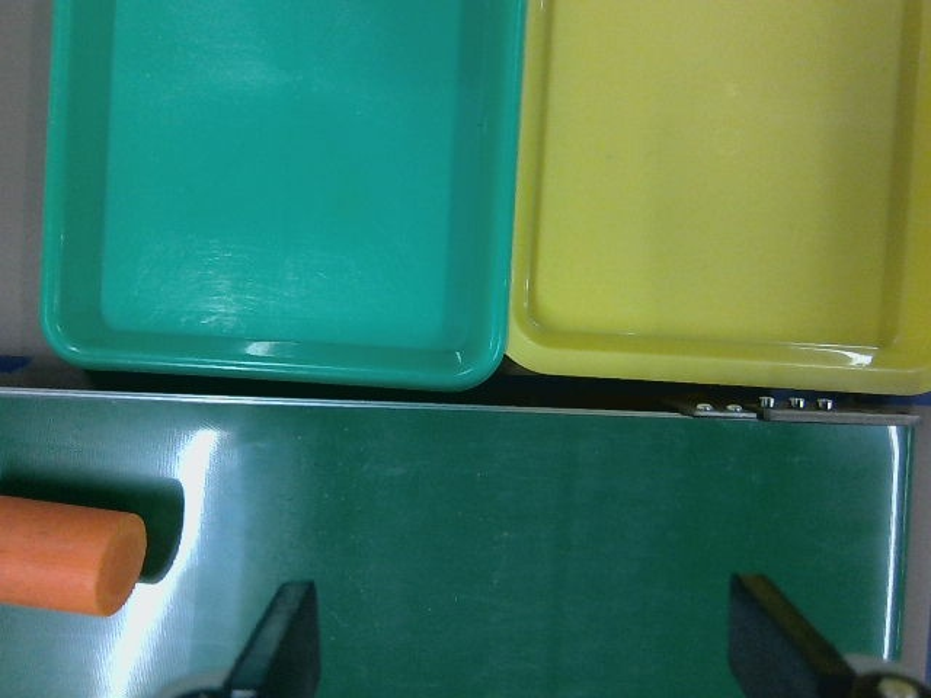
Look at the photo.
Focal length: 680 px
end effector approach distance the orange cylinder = 127 mm
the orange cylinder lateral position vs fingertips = left by 184 mm
